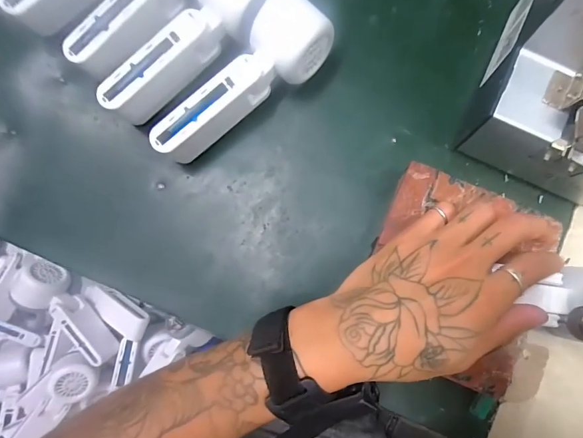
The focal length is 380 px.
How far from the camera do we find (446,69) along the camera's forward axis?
327mm

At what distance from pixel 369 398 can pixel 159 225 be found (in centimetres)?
21.5

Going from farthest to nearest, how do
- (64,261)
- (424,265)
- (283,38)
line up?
1. (64,261)
2. (283,38)
3. (424,265)

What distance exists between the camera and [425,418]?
0.945 feet

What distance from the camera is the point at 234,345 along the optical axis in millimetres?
252

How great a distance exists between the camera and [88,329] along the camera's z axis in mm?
551

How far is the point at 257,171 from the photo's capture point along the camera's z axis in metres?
0.336

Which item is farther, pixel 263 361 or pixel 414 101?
pixel 414 101

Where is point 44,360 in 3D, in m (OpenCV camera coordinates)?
(-0.357, 0.211, 0.605)

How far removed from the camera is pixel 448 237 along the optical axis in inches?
8.97

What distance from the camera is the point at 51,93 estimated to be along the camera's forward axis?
1.172 feet

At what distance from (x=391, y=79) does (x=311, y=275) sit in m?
0.188

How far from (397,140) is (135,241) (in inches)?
9.29

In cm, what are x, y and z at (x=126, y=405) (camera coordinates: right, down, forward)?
(-10.6, 12.3, 25.9)

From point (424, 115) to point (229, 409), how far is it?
27.6 cm

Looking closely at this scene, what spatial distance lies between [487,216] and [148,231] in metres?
0.263

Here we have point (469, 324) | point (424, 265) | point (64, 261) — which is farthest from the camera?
point (64, 261)

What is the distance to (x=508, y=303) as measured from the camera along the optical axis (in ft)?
0.679

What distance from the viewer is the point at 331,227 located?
32.3cm

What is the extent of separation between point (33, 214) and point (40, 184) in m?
0.025

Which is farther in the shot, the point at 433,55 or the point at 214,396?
the point at 433,55

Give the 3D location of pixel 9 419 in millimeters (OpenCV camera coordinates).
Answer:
(-401, 293, 595)

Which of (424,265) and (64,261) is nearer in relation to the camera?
(424,265)
